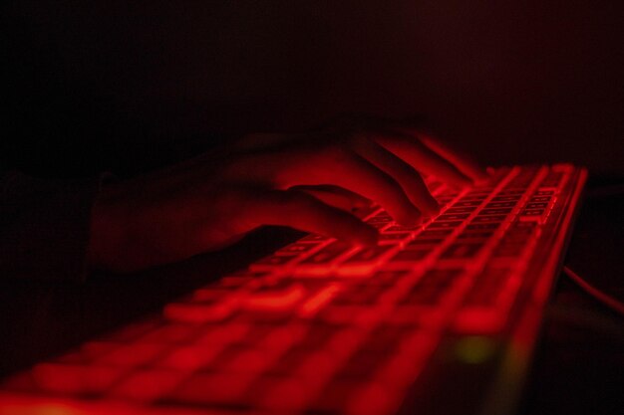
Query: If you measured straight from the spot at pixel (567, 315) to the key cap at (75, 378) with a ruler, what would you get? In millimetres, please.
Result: 132
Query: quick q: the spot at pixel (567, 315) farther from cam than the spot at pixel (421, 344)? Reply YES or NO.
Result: YES
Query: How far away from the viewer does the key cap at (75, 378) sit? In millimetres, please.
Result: 203
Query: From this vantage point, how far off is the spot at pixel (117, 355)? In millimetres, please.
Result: 210
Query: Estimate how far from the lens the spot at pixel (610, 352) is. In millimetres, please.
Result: 233
